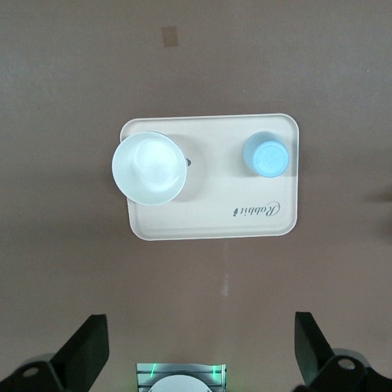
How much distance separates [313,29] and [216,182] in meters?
0.297

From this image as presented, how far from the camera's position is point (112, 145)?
1.863ft

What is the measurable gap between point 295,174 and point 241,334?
348 mm

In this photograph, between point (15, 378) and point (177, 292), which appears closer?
point (15, 378)

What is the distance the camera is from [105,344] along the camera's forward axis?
150 mm

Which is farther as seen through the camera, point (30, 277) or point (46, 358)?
point (46, 358)

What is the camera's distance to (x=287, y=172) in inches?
21.85

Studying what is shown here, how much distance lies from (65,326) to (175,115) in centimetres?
48.4

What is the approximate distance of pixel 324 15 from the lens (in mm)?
491

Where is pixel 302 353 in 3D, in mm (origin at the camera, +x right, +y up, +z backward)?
(45, -67, -129)

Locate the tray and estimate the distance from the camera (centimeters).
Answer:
(204,224), 59.1 centimeters

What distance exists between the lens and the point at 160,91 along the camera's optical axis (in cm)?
54.0

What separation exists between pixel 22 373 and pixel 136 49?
51.5cm

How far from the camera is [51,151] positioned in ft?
1.895

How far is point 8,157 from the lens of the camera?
1.922 feet

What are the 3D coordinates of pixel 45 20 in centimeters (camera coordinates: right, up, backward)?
(-23.9, 28.0, -52.6)

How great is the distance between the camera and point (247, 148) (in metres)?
0.513

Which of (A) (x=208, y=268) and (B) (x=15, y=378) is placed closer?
(B) (x=15, y=378)
